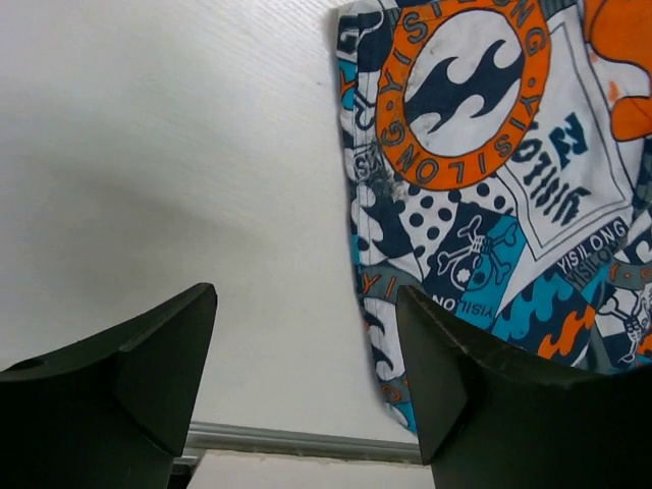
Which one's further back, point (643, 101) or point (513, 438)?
point (643, 101)
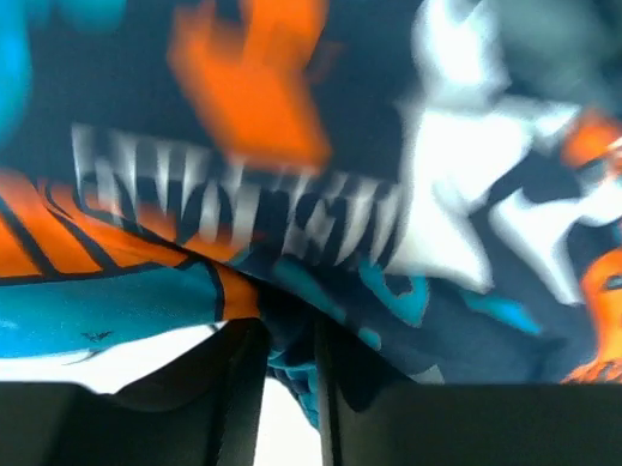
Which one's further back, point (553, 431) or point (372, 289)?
point (372, 289)
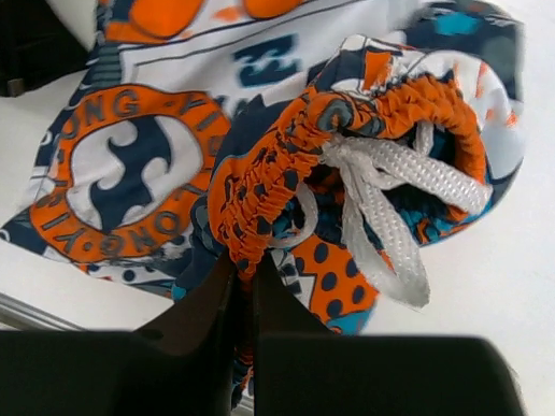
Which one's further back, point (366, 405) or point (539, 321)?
point (539, 321)
